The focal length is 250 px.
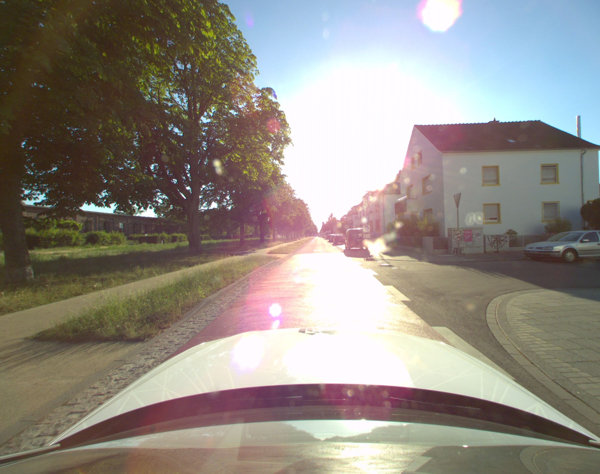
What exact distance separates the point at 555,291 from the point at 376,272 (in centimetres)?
479

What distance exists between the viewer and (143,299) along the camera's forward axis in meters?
5.82

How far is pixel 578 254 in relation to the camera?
10.3 meters

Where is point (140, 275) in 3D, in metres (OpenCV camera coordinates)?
(-5.87, 1.38, 9.61)

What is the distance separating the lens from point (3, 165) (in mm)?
7389

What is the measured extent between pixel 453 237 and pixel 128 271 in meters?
16.7

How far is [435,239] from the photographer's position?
17.5m

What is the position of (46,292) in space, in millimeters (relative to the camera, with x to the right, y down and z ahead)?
(-6414, 1379, 6778)

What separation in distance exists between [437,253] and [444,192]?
19.9 ft

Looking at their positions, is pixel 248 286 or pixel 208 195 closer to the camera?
pixel 248 286

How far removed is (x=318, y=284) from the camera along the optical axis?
7054mm

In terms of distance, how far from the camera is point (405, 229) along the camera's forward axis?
2049 centimetres

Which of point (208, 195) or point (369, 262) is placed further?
point (208, 195)

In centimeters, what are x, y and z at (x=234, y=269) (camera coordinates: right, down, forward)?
(-254, 123, 994)

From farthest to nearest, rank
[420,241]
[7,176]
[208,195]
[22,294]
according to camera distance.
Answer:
[208,195] > [420,241] > [7,176] > [22,294]

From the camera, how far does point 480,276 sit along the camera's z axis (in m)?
8.18

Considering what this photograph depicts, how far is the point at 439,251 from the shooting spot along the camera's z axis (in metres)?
15.3

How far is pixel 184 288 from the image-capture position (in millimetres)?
6719

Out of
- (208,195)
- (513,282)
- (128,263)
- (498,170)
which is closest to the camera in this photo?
(513,282)

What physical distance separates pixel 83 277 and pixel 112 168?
3602 millimetres

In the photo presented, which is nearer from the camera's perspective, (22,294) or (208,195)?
(22,294)

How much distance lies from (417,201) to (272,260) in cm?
1716

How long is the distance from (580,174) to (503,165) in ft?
19.5
